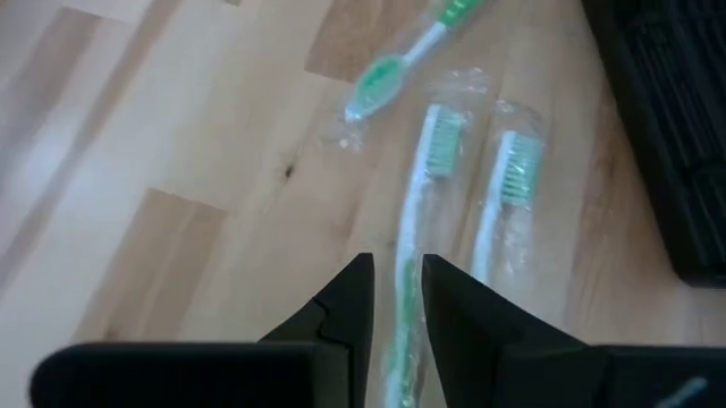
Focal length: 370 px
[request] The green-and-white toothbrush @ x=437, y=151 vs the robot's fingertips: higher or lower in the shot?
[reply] The green-and-white toothbrush @ x=437, y=151 is higher in the shot.
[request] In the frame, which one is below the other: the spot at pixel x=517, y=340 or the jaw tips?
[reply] The spot at pixel x=517, y=340 appears below the jaw tips in the frame.
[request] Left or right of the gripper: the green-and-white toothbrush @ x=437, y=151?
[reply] Right for the green-and-white toothbrush @ x=437, y=151.
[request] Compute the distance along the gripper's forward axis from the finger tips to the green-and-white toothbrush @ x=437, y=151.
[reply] About 6.0 centimetres along the axis.
